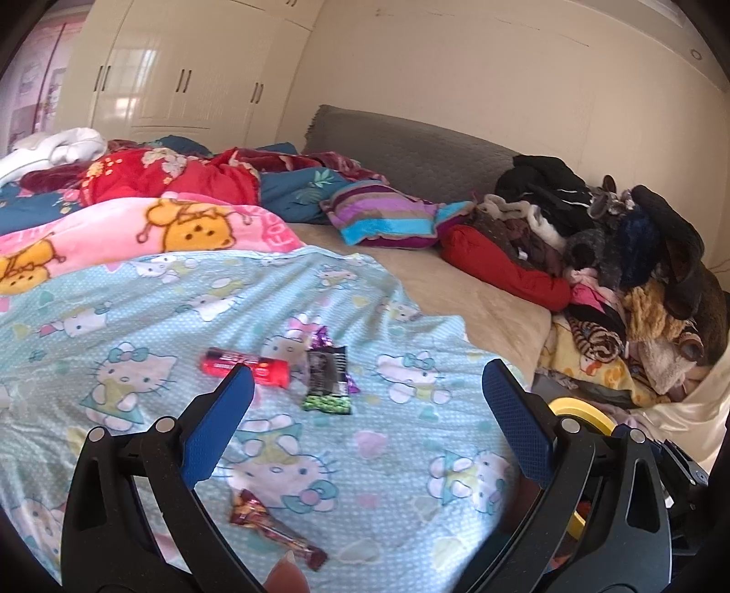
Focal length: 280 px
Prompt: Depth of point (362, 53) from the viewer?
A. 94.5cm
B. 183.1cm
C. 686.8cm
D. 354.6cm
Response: B

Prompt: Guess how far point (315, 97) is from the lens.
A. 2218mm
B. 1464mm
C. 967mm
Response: A

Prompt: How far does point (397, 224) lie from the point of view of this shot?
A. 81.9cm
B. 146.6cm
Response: A

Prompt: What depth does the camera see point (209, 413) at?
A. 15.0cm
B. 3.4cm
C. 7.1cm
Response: C

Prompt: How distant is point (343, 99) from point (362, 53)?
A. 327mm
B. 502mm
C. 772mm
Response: B

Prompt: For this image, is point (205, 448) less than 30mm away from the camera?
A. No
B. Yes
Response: A

